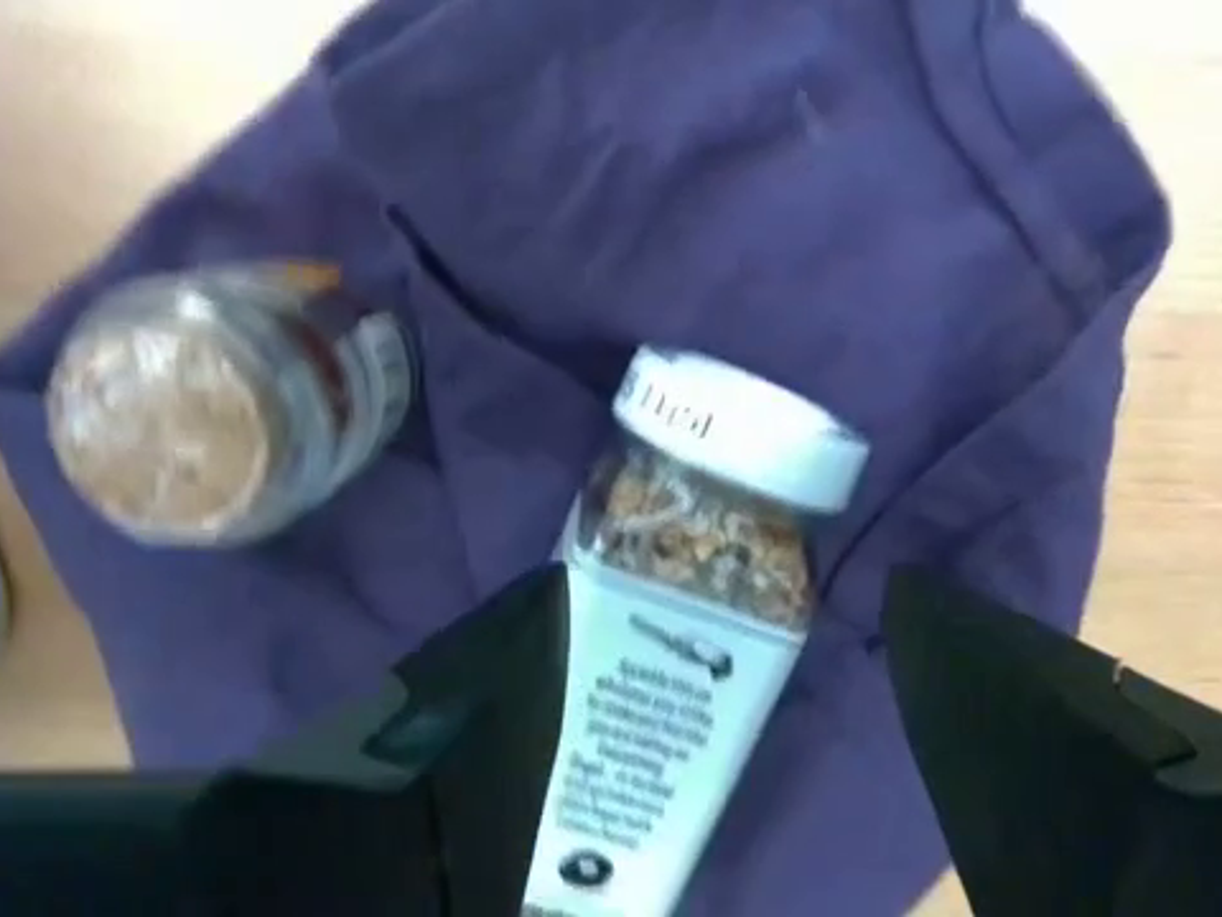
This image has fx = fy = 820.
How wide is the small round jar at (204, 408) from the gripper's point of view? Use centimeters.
5.5 centimetres
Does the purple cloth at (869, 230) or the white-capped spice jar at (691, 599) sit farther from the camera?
The purple cloth
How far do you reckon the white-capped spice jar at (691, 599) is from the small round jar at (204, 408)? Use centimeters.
7.6 centimetres
